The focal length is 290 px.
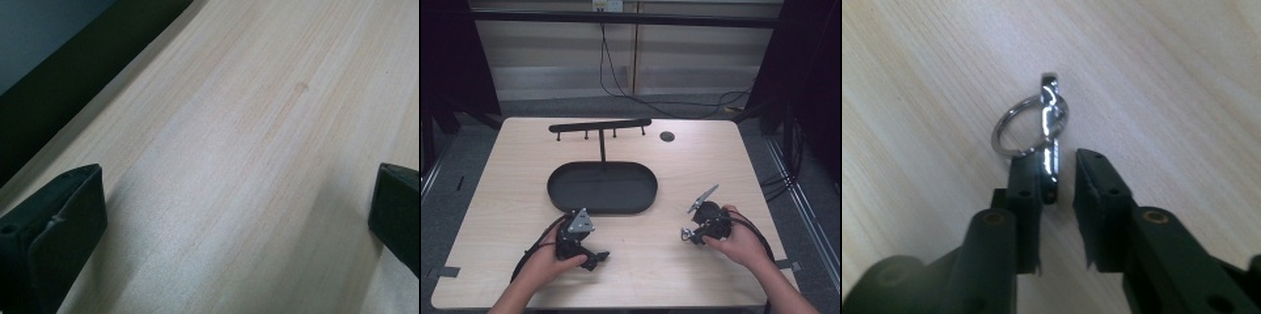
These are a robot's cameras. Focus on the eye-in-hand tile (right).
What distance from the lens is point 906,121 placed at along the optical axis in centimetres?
11.1

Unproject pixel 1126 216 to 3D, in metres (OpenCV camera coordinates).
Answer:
(0.020, 0.016, 0.076)

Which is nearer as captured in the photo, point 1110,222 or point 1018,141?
point 1110,222

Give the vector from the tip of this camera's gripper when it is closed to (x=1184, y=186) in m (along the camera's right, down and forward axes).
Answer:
(0.051, 0.003, 0.002)

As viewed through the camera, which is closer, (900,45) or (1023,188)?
(1023,188)

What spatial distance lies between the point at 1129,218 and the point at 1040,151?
0.145 feet

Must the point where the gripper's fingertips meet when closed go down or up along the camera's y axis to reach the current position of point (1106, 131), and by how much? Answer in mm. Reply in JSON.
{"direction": "up", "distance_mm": 19}

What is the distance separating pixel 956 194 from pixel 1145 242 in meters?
0.075

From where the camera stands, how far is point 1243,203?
115mm

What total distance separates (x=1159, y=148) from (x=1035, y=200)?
62 mm

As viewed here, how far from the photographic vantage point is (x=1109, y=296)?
0.374 feet

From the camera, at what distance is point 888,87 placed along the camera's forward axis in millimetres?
111

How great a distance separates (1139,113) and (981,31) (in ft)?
0.232

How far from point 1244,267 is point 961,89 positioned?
0.430 feet

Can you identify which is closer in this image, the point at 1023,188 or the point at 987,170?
the point at 1023,188

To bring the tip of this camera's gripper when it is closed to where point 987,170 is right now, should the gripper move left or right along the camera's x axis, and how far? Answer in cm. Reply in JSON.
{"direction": "left", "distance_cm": 2.6}

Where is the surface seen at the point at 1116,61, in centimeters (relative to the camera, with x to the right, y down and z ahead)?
(2.5, -3.7, 11.4)

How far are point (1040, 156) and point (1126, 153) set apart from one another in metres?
0.035

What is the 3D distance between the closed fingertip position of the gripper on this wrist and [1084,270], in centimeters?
3.8

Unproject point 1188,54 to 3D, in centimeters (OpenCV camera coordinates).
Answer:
(5.3, -4.0, 11.4)

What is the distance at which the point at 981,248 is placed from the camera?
0.060 m

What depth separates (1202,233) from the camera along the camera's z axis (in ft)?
0.376

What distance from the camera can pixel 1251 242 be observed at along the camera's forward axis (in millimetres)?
115

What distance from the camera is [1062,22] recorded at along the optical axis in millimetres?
113

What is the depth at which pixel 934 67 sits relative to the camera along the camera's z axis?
11.1 centimetres
